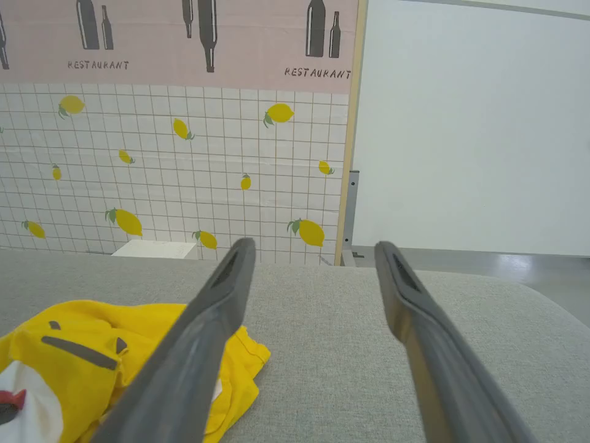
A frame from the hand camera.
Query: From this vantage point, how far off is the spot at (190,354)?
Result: The spot at (190,354) appears at a camera distance of 6.7 cm.
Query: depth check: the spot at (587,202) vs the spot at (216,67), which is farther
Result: Of the pair the spot at (587,202) and the spot at (216,67), the one farther out is the spot at (587,202).
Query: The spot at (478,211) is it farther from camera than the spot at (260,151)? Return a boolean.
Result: true
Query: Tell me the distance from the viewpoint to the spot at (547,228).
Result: The camera is separated from the spot at (547,228) by 106.8 cm.
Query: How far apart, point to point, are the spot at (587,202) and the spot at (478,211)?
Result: From the spot at (587,202) to the spot at (478,211) it is 38.9 cm.
